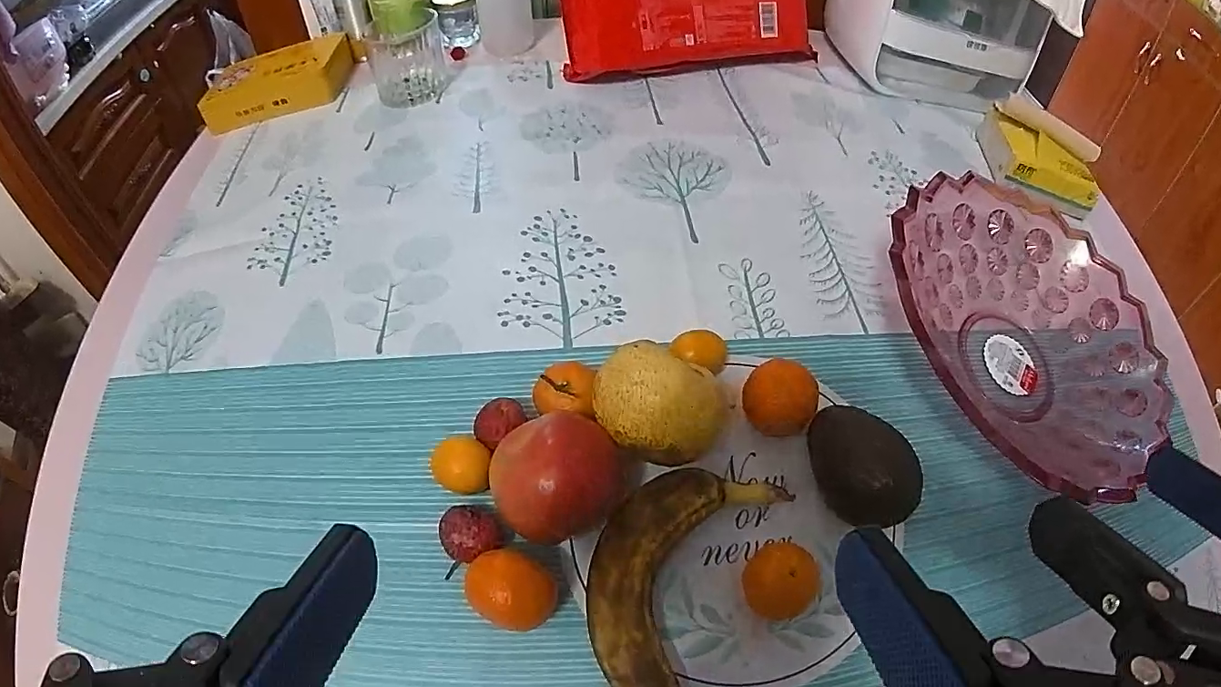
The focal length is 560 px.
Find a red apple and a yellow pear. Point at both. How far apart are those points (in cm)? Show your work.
Red apple: pixel (559, 469), depth ≈ 25.2 cm
Yellow pear: pixel (660, 407), depth ≈ 26.4 cm
Gap in the image plane ≈ 5.4 cm
Depth gap = 26.4 - 25.2 = 1.2 cm
Distance = √(gap in the image plane² + depth gap²) = √(5.4² + 1.2²) = 5.5 cm
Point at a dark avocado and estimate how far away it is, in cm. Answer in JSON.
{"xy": [863, 461], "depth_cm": 26.5}
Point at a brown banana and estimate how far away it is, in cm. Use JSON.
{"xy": [676, 502], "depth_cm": 27.6}
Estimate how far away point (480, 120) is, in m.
0.485
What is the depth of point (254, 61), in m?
0.518
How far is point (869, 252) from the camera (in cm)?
40.0
